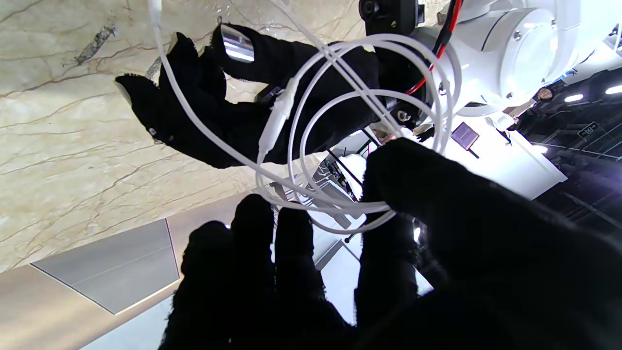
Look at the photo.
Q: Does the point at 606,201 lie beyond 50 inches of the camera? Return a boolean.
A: true
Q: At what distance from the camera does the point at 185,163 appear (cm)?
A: 42.2 centimeters
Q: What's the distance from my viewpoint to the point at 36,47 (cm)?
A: 18.3 centimeters
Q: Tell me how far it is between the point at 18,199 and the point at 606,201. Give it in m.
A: 4.967 meters
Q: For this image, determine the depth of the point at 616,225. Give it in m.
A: 2.994 meters
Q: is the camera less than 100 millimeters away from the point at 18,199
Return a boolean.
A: false
